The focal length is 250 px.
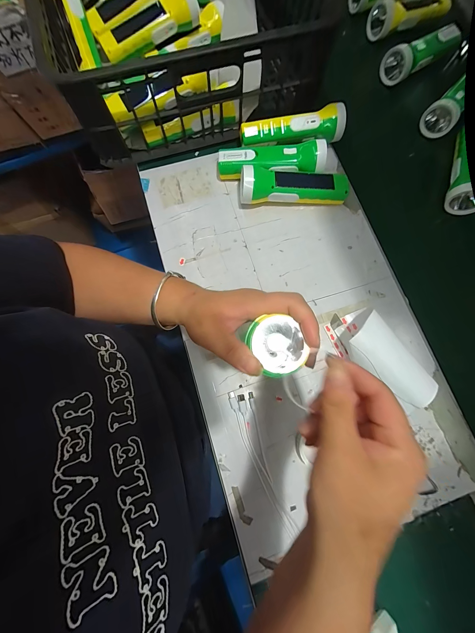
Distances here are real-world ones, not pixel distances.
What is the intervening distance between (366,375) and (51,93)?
822 mm

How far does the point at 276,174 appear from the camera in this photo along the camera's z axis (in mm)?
372

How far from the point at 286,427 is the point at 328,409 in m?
0.20

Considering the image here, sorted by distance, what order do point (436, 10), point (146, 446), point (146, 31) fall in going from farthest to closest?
point (436, 10)
point (146, 31)
point (146, 446)

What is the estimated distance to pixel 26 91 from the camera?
0.53 meters

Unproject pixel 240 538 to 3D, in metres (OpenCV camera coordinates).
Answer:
(0.004, 0.265, 0.306)

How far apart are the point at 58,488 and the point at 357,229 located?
458 mm

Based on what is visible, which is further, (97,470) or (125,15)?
(125,15)

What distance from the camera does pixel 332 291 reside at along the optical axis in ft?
1.23

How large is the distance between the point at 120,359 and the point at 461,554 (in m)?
0.47

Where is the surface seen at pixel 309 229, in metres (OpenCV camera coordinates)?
(0.117, -0.140, 0.395)

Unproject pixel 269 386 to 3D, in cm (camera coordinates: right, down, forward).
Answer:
(4.5, 9.6, 34.8)

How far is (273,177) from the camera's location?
1.219 ft

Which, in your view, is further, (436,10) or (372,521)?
(436,10)

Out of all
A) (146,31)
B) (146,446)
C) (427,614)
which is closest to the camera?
(146,446)

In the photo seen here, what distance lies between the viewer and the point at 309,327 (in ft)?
0.62

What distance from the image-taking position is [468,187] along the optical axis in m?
0.37

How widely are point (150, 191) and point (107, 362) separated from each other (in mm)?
321

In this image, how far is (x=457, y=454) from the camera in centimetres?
33.3

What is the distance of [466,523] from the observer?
1.048ft

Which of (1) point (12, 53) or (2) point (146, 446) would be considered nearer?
(2) point (146, 446)

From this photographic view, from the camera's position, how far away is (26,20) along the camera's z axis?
43.3 centimetres

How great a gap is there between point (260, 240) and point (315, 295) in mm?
122
